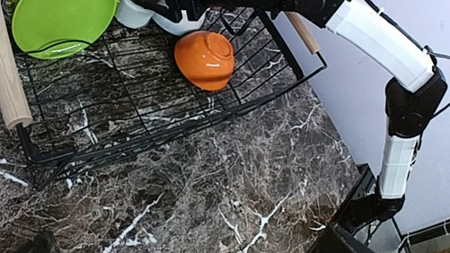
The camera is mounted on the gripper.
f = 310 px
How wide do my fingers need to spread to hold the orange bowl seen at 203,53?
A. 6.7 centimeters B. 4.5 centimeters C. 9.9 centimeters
C. 9.9 centimeters
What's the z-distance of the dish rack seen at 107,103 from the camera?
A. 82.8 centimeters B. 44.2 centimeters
B. 44.2 centimeters
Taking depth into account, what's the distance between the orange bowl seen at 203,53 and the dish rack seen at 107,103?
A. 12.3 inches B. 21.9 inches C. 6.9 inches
C. 6.9 inches
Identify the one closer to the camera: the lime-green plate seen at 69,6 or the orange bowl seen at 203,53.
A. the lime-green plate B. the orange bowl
A. the lime-green plate
